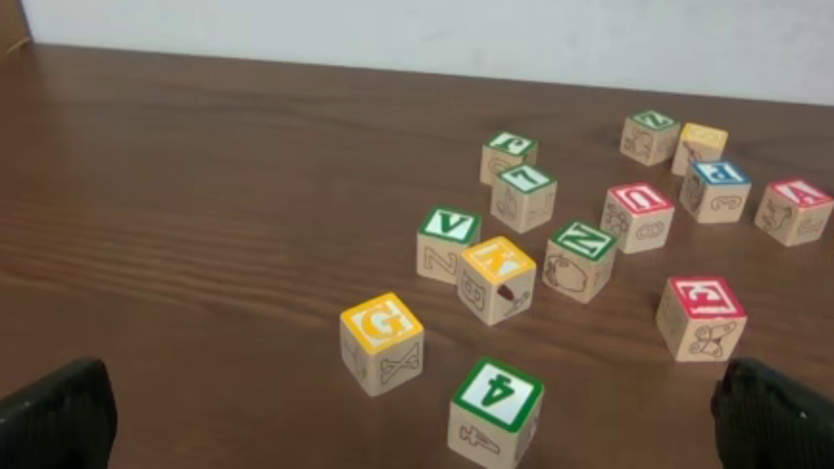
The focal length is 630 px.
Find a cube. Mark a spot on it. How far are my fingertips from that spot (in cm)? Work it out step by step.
Where the fingertips would meet: pixel (403, 394), depth ≈ 9.5 cm
Cube: pixel (496, 400), depth ≈ 25.6 cm
Ahead = object depth − fingertip depth = 25.6 − 9.5 = 16.1 cm
Right of the fingertips ≈ 3.7 cm
Down from the fingertips ≈ 5.9 cm
Distance = √(ahead² + right² + down²) = √(16.1² + 3.7² + 5.9²) = 17.5 cm
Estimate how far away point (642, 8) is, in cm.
56.0
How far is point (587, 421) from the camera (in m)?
0.282
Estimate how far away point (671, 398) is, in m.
0.293
